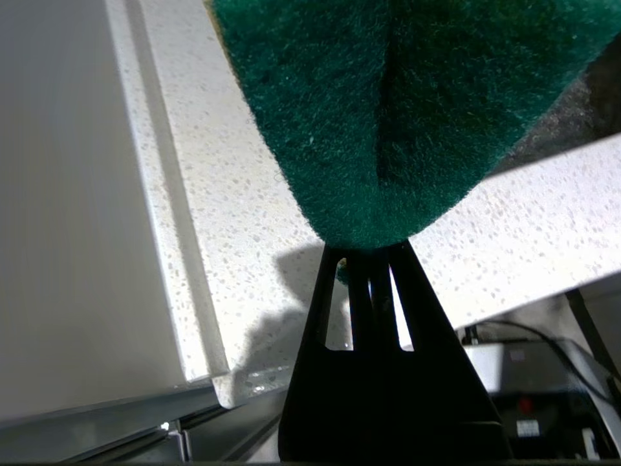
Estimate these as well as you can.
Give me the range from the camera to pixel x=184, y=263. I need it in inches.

Around 11.5 in.

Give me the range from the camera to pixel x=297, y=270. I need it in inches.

Around 12.5 in.

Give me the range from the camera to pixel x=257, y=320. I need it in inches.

Around 12.2 in.

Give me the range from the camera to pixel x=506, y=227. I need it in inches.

Around 12.3 in.

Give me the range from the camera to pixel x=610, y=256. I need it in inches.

Around 11.8 in.

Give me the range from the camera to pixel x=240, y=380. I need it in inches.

Around 11.8 in.

